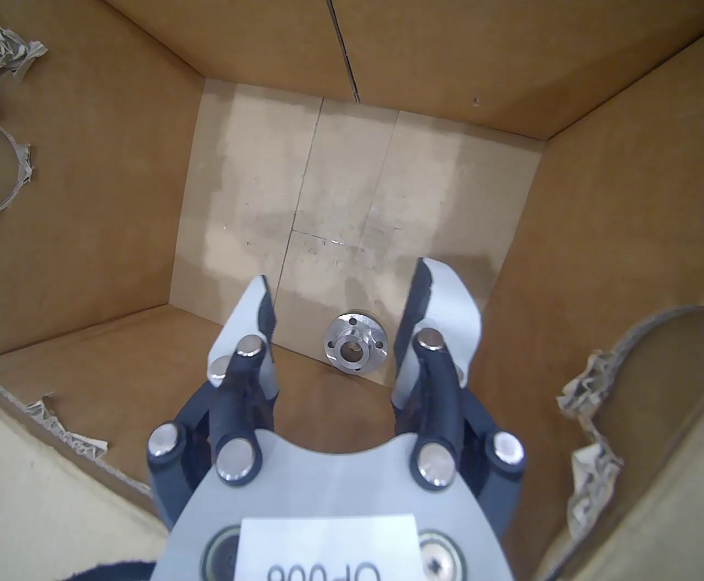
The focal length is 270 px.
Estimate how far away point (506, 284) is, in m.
0.181
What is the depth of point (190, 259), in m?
0.267
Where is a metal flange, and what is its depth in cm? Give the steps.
Location: (355, 345)
Opposite edges: (324, 343), (386, 343)
Apparent size = 386 − 324 = 62 px
True size ≈ 5.6 cm
Depth = focal length × true size / apparent size = 270 × 5.6 / 62 = 24.4 cm
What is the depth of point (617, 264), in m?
0.087
